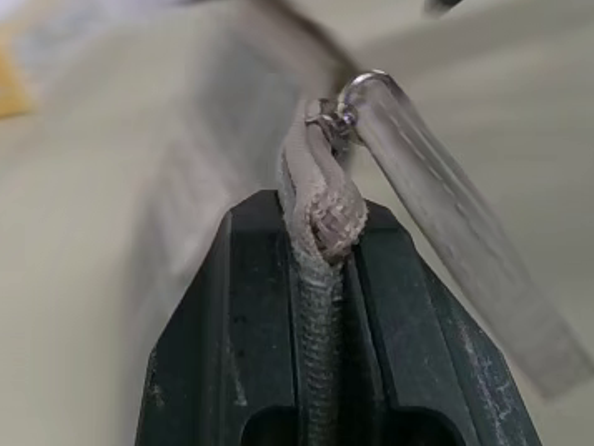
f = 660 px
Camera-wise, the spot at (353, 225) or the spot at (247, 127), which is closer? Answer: The spot at (353, 225).
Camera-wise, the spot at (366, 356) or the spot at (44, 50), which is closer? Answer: The spot at (366, 356).
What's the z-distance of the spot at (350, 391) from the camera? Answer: About 0.070 m.
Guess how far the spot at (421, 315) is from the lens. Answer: About 0.069 m.
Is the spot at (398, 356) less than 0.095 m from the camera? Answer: Yes.
